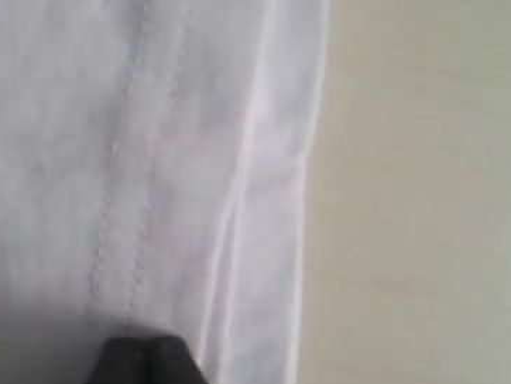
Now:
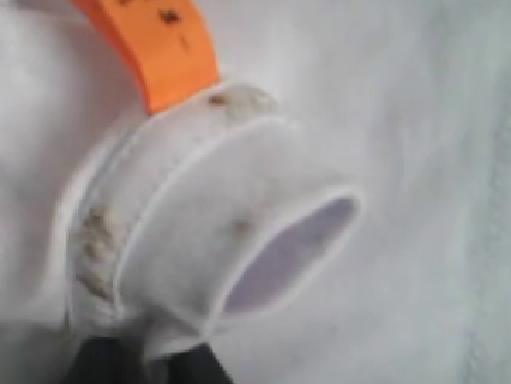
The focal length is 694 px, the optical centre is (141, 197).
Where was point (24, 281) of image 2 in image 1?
out of view
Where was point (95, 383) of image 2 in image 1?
on the gripper
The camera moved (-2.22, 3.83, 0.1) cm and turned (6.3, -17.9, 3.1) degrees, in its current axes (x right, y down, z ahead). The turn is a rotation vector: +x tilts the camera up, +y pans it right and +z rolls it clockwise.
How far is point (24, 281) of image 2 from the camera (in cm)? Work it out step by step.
Match in image 1: out of view, so can't triangulate
Depth by eye ~ 11.7 cm
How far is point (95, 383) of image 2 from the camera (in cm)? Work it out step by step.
Match in image 1: it moves with the camera, so can't triangulate
Depth by eye ~ 9.8 cm
